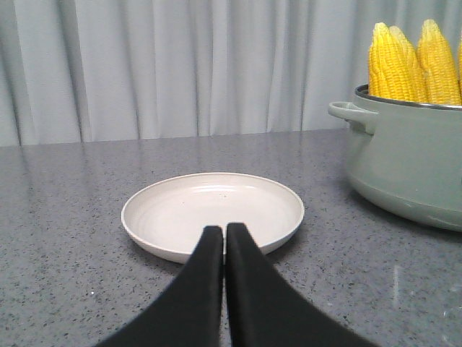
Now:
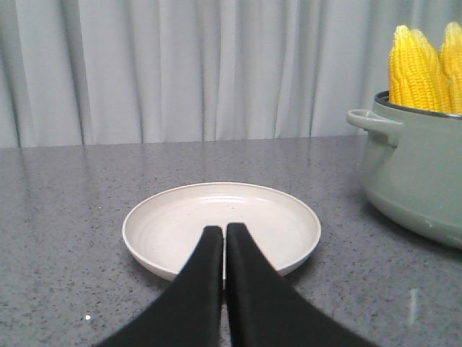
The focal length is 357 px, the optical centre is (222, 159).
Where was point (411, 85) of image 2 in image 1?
[387, 78]
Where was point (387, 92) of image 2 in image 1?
[367, 86]
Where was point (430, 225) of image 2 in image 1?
[408, 206]
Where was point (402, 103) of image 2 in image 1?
[379, 95]
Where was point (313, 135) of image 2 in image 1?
[304, 129]
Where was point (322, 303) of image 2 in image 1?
[305, 275]
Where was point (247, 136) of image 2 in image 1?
[240, 131]
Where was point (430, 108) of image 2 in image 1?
[405, 99]
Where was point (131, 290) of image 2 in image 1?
[130, 269]
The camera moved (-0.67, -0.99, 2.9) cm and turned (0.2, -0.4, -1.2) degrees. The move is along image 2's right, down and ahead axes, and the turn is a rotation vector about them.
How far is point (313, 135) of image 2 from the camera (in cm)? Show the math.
Match in image 1: (304, 129)
Lens distortion: small
Without the rotation = (304, 129) rotated by (-0.2, 0.4, 1.2) degrees = (307, 132)
Disparity in x = 307 - 313 = -6 px, too small to triangulate
Depth ≈ 80.8 cm
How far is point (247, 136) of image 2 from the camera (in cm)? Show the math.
Match in image 1: (240, 131)
Lens distortion: small
Without the rotation = (240, 131) rotated by (-0.2, 0.4, 1.2) degrees = (243, 133)
Disparity in x = 243 - 247 = -4 px, too small to triangulate
Depth ≈ 79.7 cm
